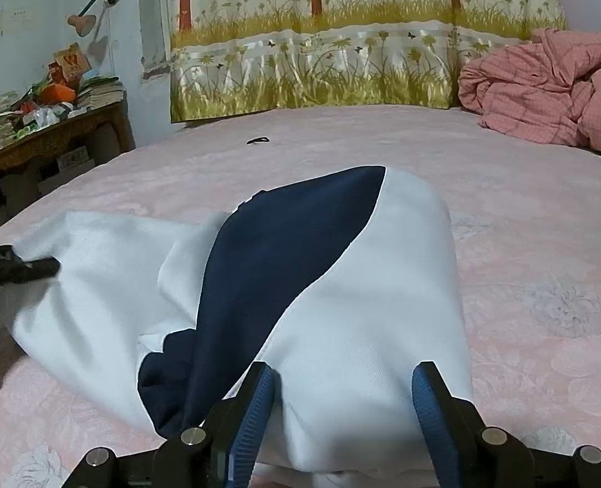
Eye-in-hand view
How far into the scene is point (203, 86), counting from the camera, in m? 1.204 meters
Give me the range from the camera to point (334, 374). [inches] 4.5 inches
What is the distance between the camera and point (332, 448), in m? 0.100 meters
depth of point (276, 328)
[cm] 13.5 centimeters
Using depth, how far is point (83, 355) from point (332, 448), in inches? 7.0 inches
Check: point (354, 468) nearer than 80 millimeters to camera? No
